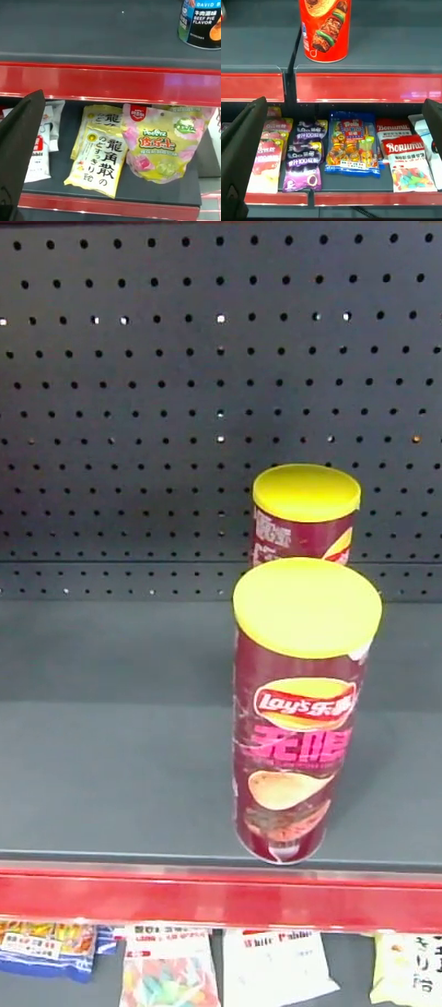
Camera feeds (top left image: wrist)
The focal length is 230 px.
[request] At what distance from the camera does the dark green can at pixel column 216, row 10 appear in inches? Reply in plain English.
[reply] The camera is 8.7 inches from the dark green can at pixel column 216, row 10.
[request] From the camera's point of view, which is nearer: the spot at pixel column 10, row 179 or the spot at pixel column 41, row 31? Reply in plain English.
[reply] The spot at pixel column 10, row 179 is closer to the camera.
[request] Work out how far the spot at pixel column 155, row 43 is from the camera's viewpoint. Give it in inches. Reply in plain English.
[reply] 10.4 inches, roughly.
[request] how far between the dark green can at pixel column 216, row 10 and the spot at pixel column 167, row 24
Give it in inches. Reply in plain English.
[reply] Estimated: 3.1 inches.
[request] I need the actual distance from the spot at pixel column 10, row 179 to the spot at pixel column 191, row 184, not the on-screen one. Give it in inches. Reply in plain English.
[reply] 22.5 inches
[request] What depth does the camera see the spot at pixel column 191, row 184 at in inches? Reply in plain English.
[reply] 23.0 inches, roughly.
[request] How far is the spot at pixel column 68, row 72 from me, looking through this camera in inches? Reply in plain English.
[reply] Close to 10.0 inches.
